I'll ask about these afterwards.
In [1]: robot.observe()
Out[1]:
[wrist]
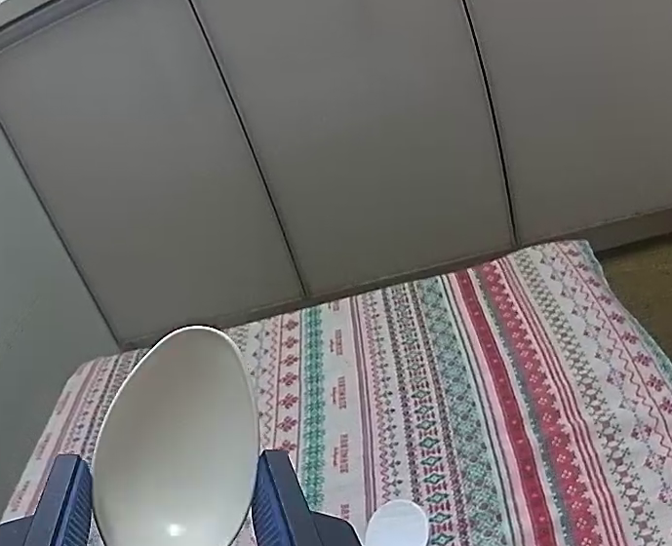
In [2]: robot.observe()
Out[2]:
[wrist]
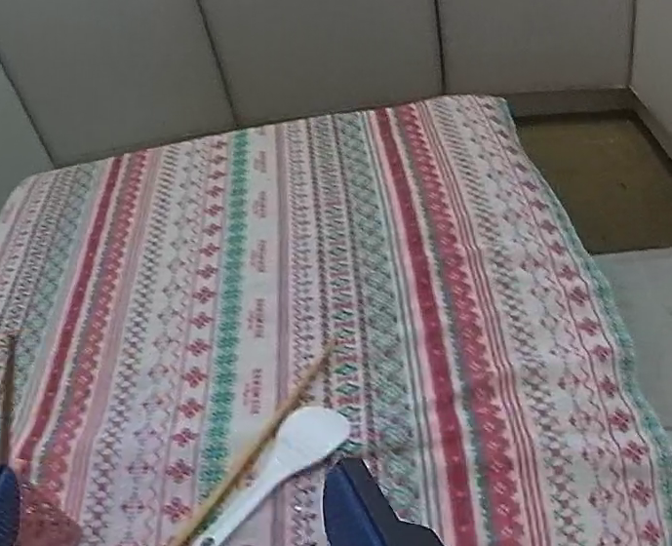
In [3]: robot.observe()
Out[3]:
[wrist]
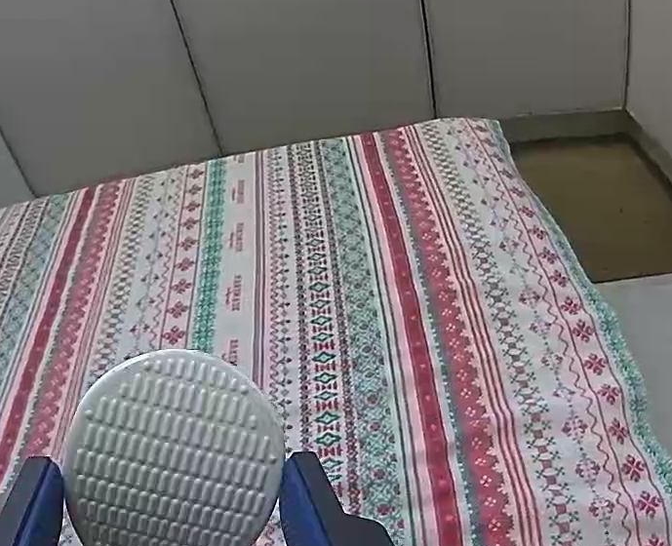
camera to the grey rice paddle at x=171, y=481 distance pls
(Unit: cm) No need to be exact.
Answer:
11 cm
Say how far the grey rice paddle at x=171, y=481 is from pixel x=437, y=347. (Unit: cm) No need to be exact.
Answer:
33 cm
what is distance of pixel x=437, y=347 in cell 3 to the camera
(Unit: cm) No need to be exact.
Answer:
42 cm
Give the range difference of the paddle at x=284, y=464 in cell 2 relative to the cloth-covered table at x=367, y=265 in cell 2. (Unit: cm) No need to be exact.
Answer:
-13 cm
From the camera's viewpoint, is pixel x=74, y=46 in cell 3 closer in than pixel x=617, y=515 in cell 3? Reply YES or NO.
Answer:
NO
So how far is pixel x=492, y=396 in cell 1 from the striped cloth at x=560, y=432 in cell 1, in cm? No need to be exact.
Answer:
7 cm
